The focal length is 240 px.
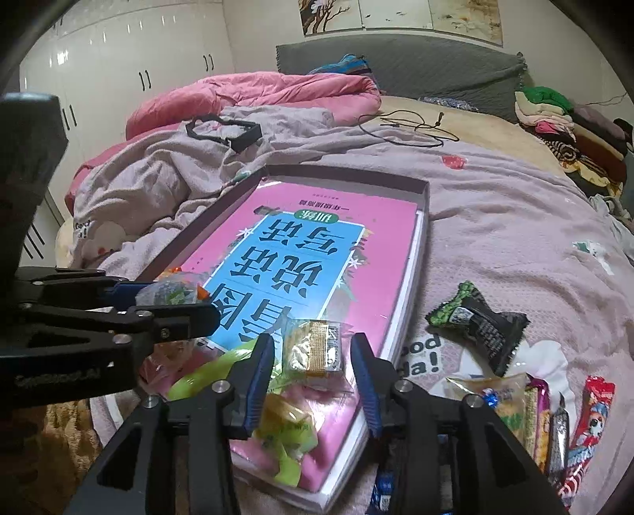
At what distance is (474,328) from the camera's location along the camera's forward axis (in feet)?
0.41

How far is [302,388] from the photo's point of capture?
0.450 ft

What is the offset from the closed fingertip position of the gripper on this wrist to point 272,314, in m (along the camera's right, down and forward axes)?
(-0.033, -0.008, 0.050)

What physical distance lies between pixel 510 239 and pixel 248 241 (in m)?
0.29

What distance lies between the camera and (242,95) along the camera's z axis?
67.1cm

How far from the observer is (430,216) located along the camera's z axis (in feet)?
0.80

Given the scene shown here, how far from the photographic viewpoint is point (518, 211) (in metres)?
0.24

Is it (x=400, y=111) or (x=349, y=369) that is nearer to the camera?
(x=349, y=369)

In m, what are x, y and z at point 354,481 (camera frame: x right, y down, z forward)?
(0.023, 0.115, 0.099)

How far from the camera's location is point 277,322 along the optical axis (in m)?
0.17

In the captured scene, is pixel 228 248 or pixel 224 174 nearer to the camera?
pixel 228 248

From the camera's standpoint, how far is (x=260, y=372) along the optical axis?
86 millimetres

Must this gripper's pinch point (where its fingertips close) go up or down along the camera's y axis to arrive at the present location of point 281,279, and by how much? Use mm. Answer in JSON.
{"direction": "up", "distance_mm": 35}

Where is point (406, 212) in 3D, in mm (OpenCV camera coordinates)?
(99, -70, 244)

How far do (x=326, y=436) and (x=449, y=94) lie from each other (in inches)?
81.04

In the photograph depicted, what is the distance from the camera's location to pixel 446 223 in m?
0.23

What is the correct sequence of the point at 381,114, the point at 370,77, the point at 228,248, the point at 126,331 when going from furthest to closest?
1. the point at 370,77
2. the point at 381,114
3. the point at 228,248
4. the point at 126,331

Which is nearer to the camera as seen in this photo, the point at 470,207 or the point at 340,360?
the point at 340,360

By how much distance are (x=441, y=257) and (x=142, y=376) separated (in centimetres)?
27.2

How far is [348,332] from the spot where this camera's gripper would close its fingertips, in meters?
0.04

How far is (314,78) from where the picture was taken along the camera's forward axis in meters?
0.77

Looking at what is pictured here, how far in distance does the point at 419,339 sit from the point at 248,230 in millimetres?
201

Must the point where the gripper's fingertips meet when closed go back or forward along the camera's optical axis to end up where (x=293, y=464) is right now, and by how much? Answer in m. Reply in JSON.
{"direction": "back", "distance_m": 0.044}

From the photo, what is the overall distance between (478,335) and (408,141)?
482 mm

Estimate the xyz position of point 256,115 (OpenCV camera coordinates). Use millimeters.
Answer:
(-135, -381, 470)

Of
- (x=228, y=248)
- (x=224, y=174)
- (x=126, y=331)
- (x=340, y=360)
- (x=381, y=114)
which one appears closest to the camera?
(x=126, y=331)

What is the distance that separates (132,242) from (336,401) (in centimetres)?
36.0
